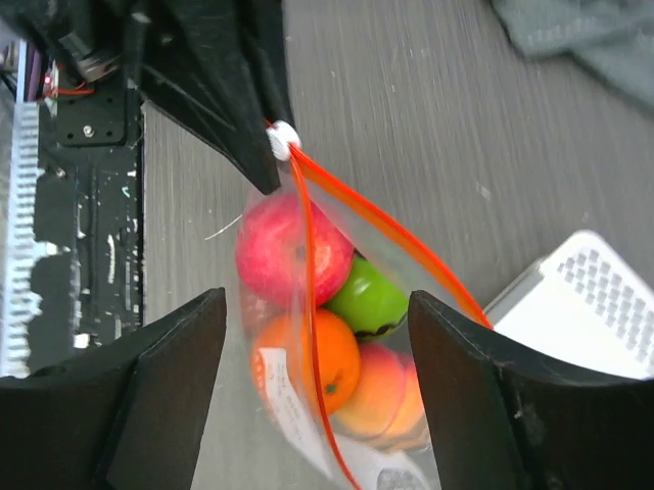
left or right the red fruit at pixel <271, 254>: left
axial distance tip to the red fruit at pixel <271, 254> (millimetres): 76
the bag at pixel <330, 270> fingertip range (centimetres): 11.0
